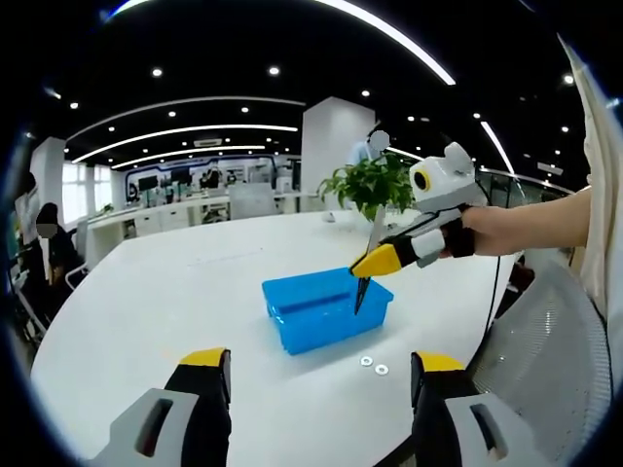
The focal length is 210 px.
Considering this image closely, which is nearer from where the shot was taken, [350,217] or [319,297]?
[319,297]

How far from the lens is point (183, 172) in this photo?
154.00 inches

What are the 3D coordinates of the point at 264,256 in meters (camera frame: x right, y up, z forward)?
(-0.164, -0.008, 0.561)

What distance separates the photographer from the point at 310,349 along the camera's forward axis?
0.802ft

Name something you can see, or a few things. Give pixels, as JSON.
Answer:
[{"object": "blue rectangular plastic container", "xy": [327, 310]}]

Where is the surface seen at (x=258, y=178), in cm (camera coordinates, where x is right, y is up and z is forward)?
(-158.1, 184.5, 463.8)

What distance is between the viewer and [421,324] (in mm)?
293

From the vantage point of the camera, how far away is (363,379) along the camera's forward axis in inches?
7.90

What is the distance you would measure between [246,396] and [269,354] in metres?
0.07

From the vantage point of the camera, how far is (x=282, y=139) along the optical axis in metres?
4.62

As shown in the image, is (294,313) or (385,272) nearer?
(385,272)

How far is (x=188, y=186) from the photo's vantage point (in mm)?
4058

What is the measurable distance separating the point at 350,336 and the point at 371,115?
3.88 m

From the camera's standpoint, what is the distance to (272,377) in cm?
20.1

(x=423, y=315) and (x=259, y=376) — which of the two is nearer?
(x=259, y=376)

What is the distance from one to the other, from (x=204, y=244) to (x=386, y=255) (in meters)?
0.67

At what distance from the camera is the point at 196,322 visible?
27.3cm

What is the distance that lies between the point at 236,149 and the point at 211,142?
68.3cm
